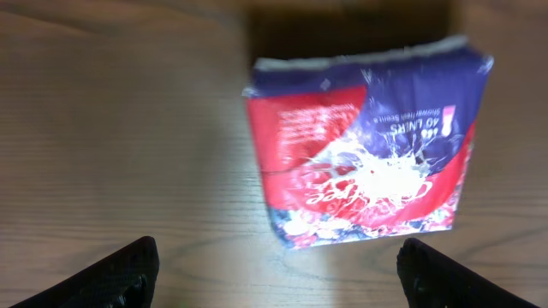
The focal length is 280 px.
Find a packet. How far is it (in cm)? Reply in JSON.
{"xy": [362, 119], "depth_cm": 14.8}
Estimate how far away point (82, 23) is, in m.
0.177
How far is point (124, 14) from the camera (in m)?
0.175
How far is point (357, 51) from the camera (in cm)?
18.8
